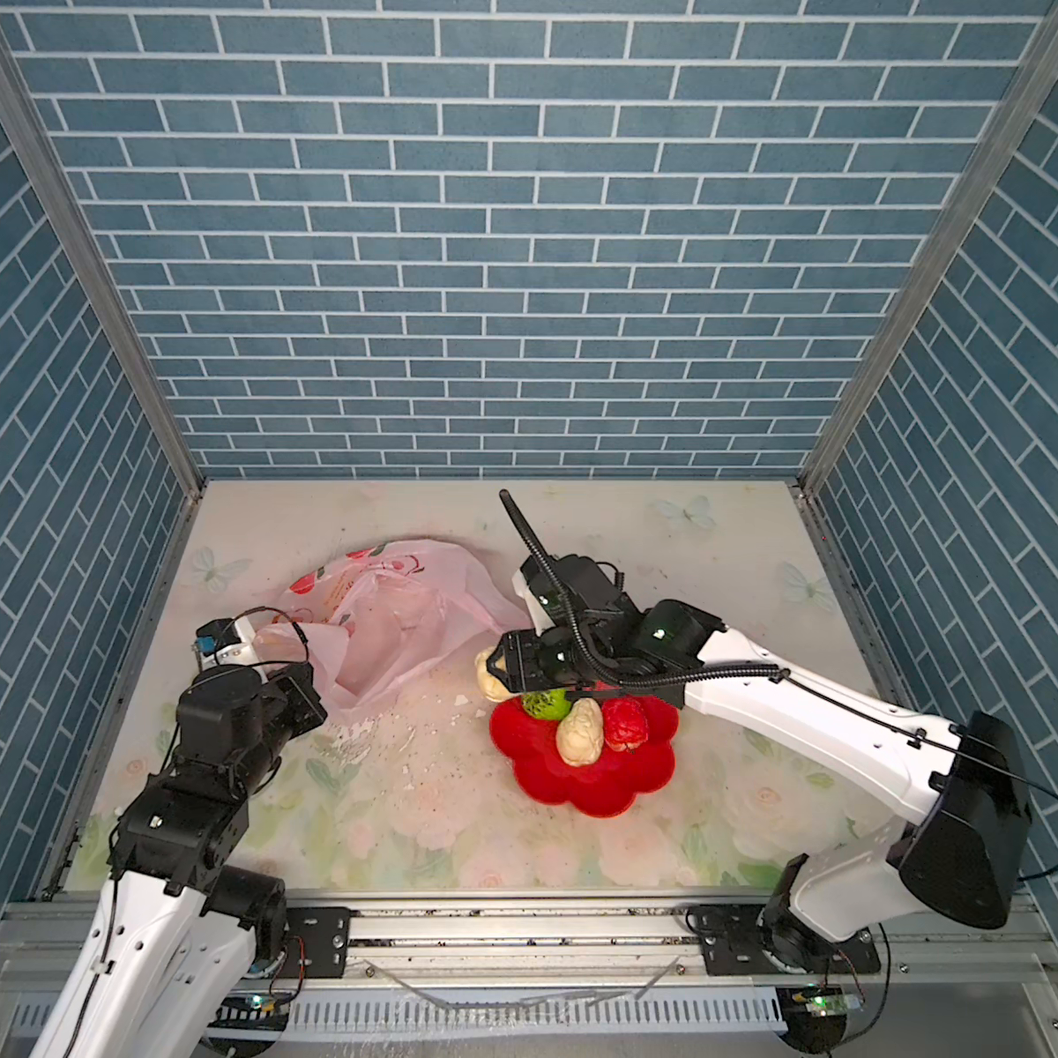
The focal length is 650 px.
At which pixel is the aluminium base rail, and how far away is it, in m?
(954, 998), 0.763 m
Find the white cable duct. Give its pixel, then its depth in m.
(713, 1004), 0.718 m
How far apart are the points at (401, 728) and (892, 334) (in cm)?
95.7
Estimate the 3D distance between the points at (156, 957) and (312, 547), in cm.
72.5
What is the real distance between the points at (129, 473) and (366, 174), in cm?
60.1
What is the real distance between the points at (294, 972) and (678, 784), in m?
0.519
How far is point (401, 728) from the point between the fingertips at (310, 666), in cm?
22.0
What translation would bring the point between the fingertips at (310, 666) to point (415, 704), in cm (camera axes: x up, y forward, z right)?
-9.2, 18.7, 10.5
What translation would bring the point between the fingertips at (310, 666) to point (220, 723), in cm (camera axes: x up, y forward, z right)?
0.0, -23.4, -1.3
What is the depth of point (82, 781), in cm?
91.9
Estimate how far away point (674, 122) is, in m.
0.798
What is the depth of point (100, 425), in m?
0.975
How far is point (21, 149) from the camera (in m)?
0.796
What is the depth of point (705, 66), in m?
0.759
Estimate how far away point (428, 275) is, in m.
0.953
